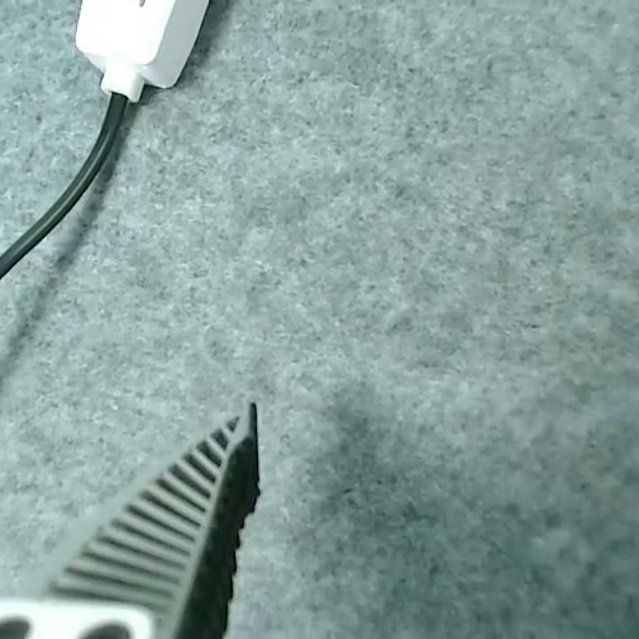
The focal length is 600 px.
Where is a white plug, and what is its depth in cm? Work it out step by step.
Position in the image: (140, 40)
Edges: (81, 51), (191, 51)
Size in pixels = 191 − 81 = 110 px
Real size ≈ 3.2 cm
Depth = focal length × real size ÷ size in pixels = 600 × 3.2 ÷ 110 = 17.5 cm
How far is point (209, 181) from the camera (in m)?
0.18
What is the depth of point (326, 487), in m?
0.15
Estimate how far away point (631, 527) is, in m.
0.14
